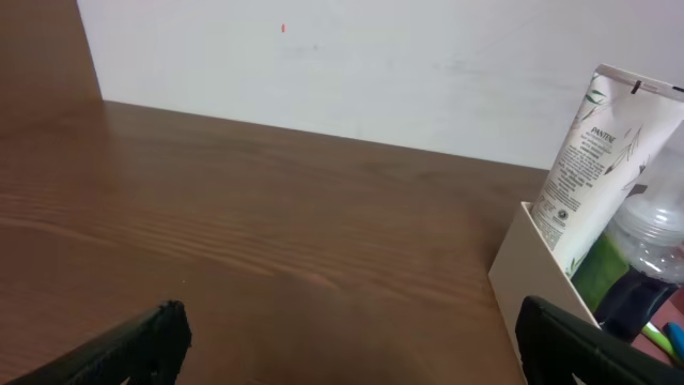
Query: What forward distance along the gripper's axis separates the fingertips from the bottle? Answer in a sentence.
Result: The bottle lies ahead of the gripper tips, along the gripper axis, by 0.127 meters.
Query: What forward distance along the gripper's axis separates the fingertips from the white tube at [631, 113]? Answer in a sentence.
Result: The white tube lies ahead of the gripper tips, along the gripper axis, by 0.155 meters.
Query: Please say if the white tube is on the left or right of the tool. Answer in a sentence.
Result: From the hand's current position, the white tube is to the right.
Query: Could you tell me how far to the left or right the bottle is from the fingers? Answer in a sentence.
Result: Compared with the fingertips, the bottle sits off to the side by 0.206 meters to the right.
